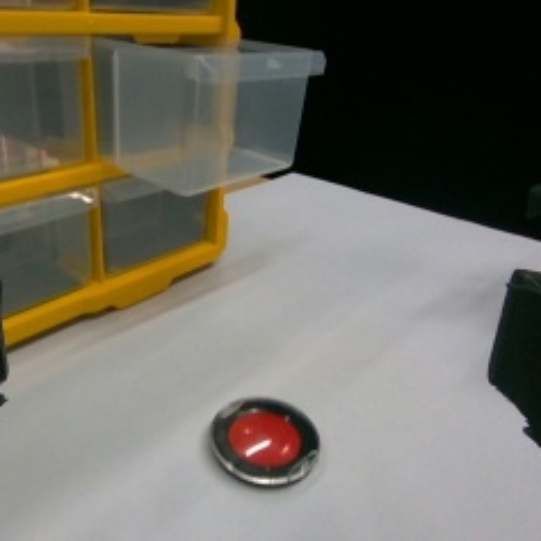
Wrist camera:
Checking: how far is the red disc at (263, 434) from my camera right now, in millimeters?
about 280 mm
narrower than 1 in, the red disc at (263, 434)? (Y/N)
N
